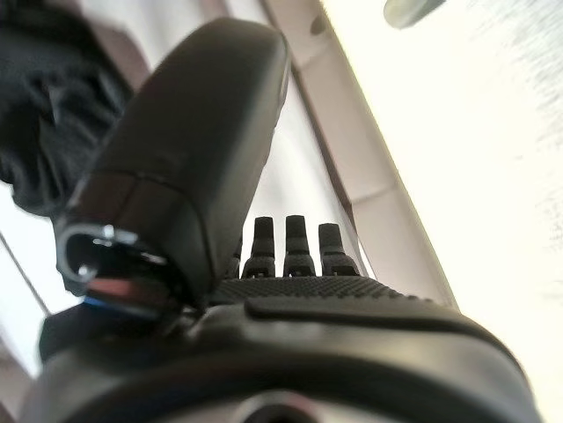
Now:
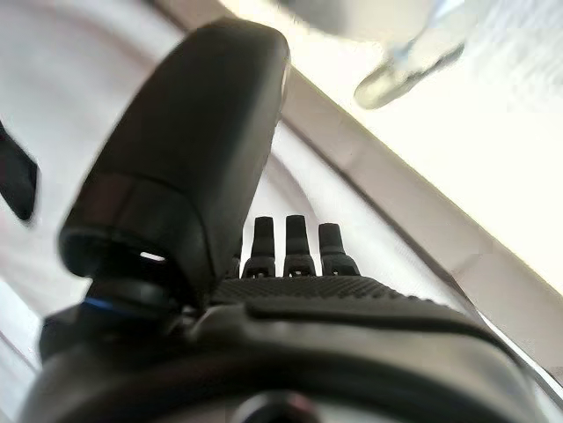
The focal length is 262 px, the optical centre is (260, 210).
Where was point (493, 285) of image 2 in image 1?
[379, 231]
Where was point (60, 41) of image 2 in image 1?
out of view
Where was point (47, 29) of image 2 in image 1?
out of view
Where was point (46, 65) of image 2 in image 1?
out of view
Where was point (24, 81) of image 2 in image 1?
out of view
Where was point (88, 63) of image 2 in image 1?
out of view
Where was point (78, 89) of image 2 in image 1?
out of view
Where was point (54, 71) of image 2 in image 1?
out of view
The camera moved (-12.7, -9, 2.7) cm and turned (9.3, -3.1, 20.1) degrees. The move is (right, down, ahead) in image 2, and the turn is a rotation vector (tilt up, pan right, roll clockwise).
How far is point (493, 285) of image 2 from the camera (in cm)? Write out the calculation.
In image 1: (379, 231)
Lens distortion: small
Corrected for the turn = (379, 231) rotated by (-9.3, 3.1, -20.1) degrees = (406, 228)
Shift in x = 406 − 493 = -87 px
Pixels from centre = 406 − 260 = 146 px
Depth = (focal length × move right − pixels from centre × move ahead) ÷ shift = (262 × (-12.7) − 146 × 2.7) ÷ (-87) = (-3327.4 − 394.2) ÷ (-87) = -3721.6 ÷ (-87) = 42.8 cm
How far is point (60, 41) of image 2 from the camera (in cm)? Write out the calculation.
In image 1: out of view, so can't triangulate
Depth ≈ 33.9 cm
